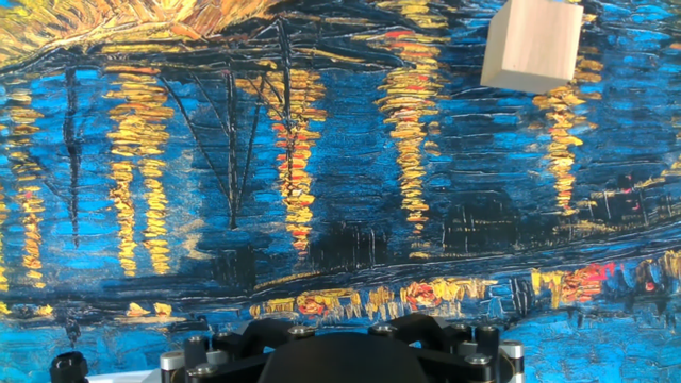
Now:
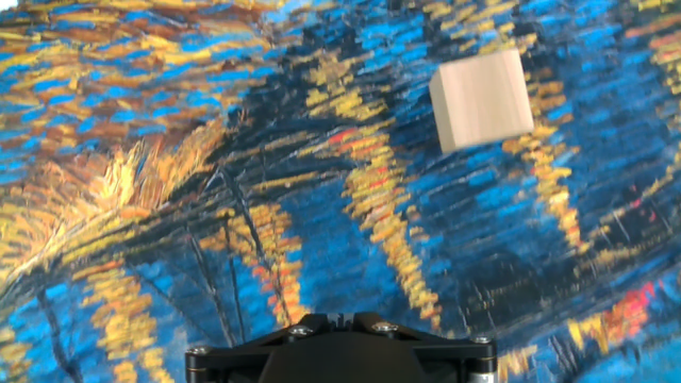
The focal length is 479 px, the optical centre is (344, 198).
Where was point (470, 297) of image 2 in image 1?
[456, 219]
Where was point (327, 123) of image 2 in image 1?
[389, 18]
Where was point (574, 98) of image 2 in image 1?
[607, 81]
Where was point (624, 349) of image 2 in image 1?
[570, 312]
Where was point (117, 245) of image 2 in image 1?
[158, 55]
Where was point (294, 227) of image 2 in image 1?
[324, 100]
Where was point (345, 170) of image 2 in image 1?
[389, 67]
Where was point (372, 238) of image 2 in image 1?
[392, 134]
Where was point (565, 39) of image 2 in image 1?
[619, 29]
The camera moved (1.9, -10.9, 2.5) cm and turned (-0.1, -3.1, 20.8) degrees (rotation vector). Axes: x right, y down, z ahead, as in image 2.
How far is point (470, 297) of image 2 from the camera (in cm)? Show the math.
Same point in image 1: (456, 219)
Lens distortion: small
With the camera's turn undone = (456, 219) rotated by (0.1, 3.1, -20.8) degrees = (483, 172)
Disparity in y = 172 − 297 = -125 px
Pixels from centre = 172 − 198 = -26 px
Depth = (focal length × move down − pixels from centre × move ahead) / disparity = (479 × (-10.9) − (-26) × 2.5) / (-125) = (-5221.1 − (-65)) / (-125) = -5156.1 / (-125) = 41.2 cm
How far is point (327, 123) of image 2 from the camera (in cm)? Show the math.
Same point in image 1: (389, 18)
Lens distortion: small
With the camera's turn undone = (389, 18) rotated by (0.1, 3.1, -20.8) degrees = (347, 8)
Disparity in y = 8 − 123 = -115 px
Pixels from centre = 8 − 198 = -190 px
Depth = (focal length × move down − pixels from centre × move ahead) / disparity = (479 × (-10.9) − (-190) × 2.5) / (-115) = (-5221.1 − (-475)) / (-115) = -4746.1 / (-115) = 41.3 cm
